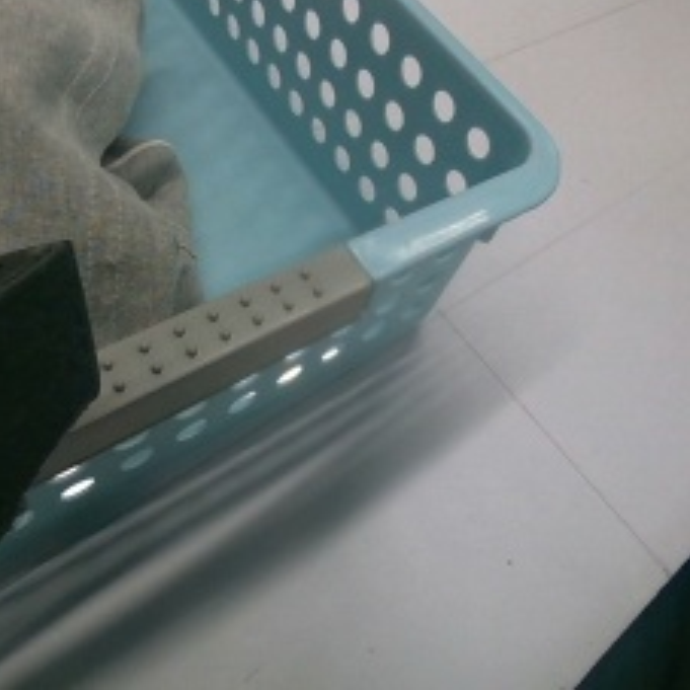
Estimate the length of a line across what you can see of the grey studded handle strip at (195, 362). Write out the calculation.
Actual size ≈ 1.5 cm
Edges: (173, 318), (211, 394)
Size in pixels = √((211 − 173)² + (394 − 318)²) = 85 px
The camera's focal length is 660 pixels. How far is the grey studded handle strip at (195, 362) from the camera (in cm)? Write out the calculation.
Depth = focal length × actual size ÷ size in pixels = 660 × 1.5 ÷ 85 = 11.6 cm
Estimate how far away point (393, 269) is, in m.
0.13
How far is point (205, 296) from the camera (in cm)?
20.9
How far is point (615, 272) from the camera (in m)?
0.25
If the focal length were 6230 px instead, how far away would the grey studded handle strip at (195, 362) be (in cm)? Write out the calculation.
Depth = focal length × actual size ÷ size in pixels = 6230 × 1.5 ÷ 85 = 109.9 cm
